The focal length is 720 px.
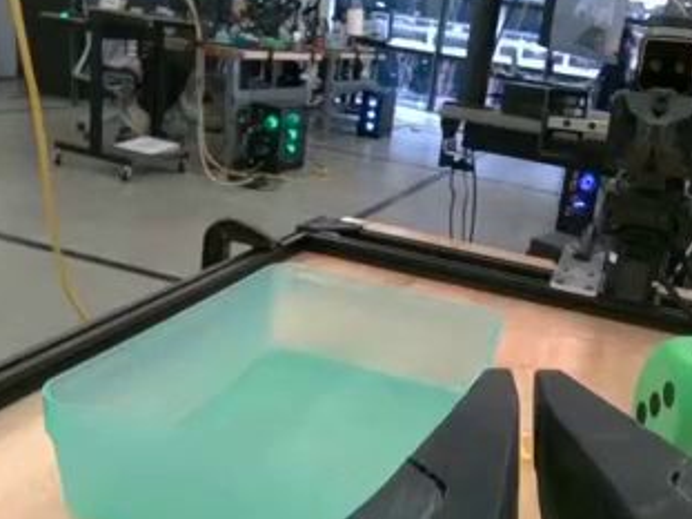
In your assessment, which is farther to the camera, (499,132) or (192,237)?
(192,237)

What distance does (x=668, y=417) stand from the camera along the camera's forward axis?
42.9 centimetres

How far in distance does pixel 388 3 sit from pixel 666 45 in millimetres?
5183

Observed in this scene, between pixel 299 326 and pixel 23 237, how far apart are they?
296.4 cm

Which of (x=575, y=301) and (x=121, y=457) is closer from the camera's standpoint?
(x=121, y=457)

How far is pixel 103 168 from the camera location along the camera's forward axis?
457.3 cm

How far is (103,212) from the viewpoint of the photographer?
3.736 m

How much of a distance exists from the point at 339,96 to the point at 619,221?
5.082 metres

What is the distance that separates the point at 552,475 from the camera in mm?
89

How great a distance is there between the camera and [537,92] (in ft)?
3.878

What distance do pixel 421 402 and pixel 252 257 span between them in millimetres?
297

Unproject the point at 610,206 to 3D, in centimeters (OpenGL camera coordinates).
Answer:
(27.2, 5.5, -71.1)

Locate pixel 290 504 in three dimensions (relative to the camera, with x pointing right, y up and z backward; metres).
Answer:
(-0.024, -0.112, -0.336)

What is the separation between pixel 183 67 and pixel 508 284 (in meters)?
4.303

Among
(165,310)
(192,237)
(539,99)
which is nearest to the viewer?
(165,310)

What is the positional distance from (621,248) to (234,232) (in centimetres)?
40.8

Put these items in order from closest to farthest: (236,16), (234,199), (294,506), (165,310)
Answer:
(294,506)
(165,310)
(234,199)
(236,16)

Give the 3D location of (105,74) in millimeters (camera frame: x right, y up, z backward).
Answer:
(-1539, 1206, -4998)

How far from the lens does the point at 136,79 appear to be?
4.774 meters

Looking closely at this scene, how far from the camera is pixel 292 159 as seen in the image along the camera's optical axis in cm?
497.5

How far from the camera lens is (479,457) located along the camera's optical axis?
2.91 inches

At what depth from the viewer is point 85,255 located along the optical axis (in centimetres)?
315.9

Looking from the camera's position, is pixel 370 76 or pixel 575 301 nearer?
pixel 575 301
